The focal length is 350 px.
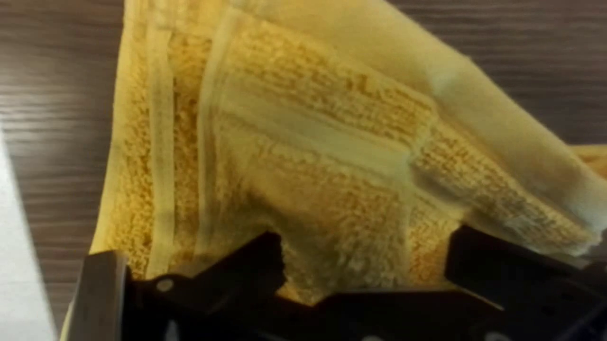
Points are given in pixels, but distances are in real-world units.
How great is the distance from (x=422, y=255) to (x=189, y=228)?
0.297ft

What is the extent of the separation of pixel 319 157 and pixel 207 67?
5.2cm

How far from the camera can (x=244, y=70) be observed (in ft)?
0.406

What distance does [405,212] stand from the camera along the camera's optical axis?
131 millimetres

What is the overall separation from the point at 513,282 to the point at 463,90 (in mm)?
66

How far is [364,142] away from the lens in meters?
0.128

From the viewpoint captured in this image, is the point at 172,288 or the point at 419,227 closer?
the point at 172,288

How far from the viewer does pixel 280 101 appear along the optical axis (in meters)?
0.126

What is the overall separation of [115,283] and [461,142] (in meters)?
0.118

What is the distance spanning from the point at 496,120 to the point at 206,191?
0.110 meters

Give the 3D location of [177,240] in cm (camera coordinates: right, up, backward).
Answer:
(-4.9, -2.7, -13.4)

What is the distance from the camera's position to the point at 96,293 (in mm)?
86

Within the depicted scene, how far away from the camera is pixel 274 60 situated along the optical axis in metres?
0.123

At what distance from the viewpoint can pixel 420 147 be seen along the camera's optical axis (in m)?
0.127

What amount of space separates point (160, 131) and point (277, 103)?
4.4 cm

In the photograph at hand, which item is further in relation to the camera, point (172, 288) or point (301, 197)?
point (301, 197)

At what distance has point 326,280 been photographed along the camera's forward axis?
0.135 meters

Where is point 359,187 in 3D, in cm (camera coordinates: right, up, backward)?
(2.0, -0.6, -12.9)

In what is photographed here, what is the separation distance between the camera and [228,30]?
0.402ft

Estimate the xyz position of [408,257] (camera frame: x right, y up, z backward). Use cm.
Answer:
(4.0, -3.3, -13.3)
